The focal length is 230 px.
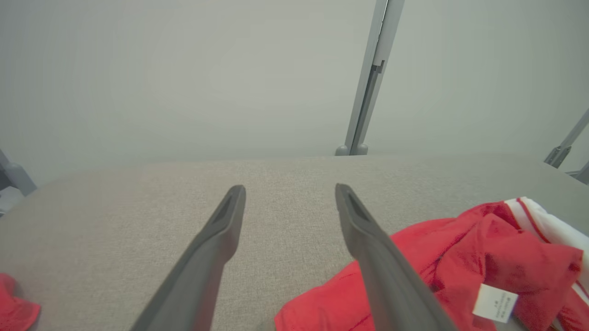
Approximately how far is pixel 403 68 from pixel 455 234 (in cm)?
58.8

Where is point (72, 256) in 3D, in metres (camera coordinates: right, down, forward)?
(-0.238, 0.085, 0.229)

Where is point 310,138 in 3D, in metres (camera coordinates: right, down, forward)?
(0.049, -0.122, 0.712)

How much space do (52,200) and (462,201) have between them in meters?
0.61

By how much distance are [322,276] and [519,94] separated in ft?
3.28

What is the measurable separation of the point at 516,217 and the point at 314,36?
0.54 metres

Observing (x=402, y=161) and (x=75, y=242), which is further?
(x=402, y=161)

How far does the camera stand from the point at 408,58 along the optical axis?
630 millimetres

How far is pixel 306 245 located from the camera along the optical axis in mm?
257

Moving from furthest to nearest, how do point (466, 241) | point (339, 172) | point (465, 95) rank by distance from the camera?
point (465, 95) → point (339, 172) → point (466, 241)

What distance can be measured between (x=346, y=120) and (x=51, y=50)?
0.73 metres

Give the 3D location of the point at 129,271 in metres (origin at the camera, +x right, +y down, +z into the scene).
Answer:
(-0.164, 0.095, 0.219)

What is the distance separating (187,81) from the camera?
0.55m

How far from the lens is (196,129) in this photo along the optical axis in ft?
2.03

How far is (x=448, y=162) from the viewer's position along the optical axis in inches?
18.23

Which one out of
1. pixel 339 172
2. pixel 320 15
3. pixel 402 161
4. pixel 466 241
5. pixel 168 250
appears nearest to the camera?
pixel 466 241

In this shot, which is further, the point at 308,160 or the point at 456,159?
the point at 456,159

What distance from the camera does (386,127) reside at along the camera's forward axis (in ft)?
2.47

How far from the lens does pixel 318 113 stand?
67.0 centimetres

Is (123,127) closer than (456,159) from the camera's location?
No

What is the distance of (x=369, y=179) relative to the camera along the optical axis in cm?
37.7

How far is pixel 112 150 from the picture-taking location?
0.60 m

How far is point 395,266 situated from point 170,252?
245 millimetres
